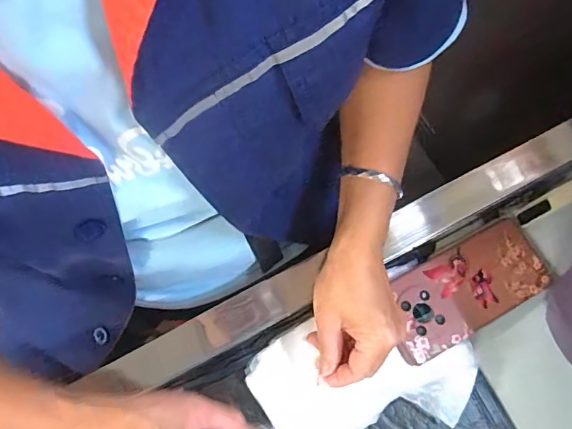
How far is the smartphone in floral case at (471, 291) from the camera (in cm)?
41.7
